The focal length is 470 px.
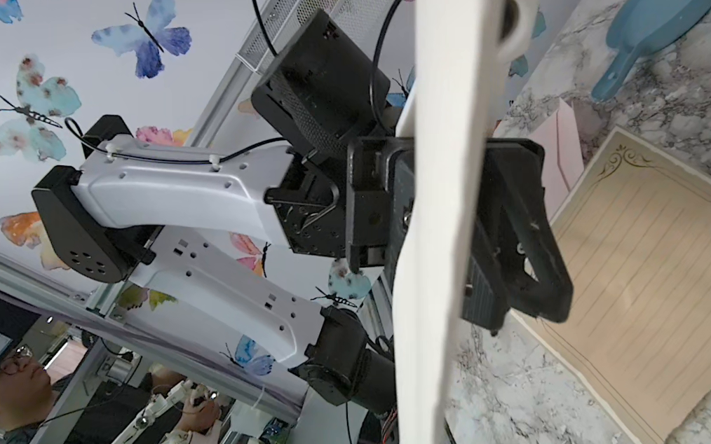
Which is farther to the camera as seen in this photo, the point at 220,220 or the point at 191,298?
the point at 191,298

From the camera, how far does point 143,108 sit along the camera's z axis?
0.800 m

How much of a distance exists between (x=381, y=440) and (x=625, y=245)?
365mm

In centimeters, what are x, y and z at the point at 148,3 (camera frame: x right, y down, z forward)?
(-31.2, -31.5, 76.5)

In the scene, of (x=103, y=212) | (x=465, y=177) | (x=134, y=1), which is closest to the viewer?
(x=465, y=177)

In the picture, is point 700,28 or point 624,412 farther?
point 700,28

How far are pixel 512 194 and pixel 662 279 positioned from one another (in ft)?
0.816

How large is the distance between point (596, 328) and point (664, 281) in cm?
6.6

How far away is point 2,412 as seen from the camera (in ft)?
4.994

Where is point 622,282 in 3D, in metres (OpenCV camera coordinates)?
(0.229, 0.048, 0.378)

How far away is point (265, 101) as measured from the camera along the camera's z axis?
27.8 cm

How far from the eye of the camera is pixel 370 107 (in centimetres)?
25.5

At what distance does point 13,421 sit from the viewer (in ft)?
5.078

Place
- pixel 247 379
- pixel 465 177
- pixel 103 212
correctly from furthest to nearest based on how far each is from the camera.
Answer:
pixel 247 379, pixel 103 212, pixel 465 177

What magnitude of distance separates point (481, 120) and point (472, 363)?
1.631ft

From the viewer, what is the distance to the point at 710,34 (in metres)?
0.432

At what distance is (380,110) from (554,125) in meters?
0.435

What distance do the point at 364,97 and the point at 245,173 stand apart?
123mm

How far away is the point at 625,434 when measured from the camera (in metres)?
0.315

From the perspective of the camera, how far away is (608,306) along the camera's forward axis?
38.1 centimetres

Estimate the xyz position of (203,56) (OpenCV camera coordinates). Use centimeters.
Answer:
(-23.7, -24.9, 78.9)

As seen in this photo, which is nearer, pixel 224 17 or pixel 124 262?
pixel 124 262

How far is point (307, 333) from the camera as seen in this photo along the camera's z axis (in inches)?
20.30
